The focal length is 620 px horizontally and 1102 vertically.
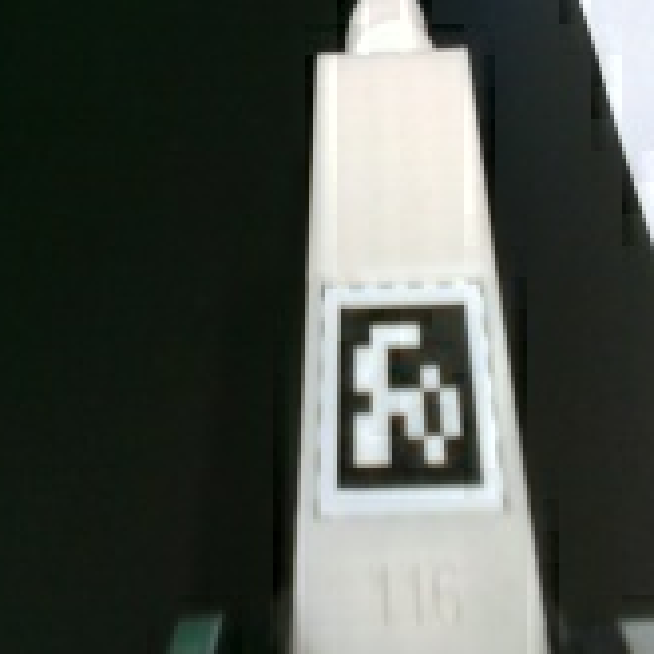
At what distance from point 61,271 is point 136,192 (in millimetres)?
21

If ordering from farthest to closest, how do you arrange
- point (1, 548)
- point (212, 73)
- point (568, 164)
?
point (212, 73), point (568, 164), point (1, 548)

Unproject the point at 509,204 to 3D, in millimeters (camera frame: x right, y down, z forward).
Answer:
(45, -17, 150)

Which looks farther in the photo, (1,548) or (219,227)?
(219,227)

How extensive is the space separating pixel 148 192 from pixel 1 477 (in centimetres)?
5.3

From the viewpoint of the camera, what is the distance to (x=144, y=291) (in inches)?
5.85

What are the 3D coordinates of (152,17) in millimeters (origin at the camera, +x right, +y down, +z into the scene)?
(-54, -54, 200)

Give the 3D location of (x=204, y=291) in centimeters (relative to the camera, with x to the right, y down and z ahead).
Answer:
(-2.8, -0.5, 14.7)

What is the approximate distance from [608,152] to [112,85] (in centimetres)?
13.7

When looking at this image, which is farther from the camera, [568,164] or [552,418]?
[568,164]

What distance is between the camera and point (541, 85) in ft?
0.555

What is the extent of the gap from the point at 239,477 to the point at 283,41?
0.091 meters

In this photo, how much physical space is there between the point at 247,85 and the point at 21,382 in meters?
0.074

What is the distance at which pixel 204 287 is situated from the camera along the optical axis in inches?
5.81

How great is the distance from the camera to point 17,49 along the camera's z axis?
0.198m

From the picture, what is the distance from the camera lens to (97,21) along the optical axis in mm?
202

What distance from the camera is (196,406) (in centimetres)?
13.3

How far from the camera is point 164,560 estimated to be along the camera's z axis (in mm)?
118

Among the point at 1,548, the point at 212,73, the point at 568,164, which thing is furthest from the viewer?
the point at 212,73

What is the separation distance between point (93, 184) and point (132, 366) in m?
0.042

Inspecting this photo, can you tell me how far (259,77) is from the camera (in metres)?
0.182

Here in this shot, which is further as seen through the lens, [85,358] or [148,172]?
[148,172]

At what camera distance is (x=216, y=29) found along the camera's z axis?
0.194 m
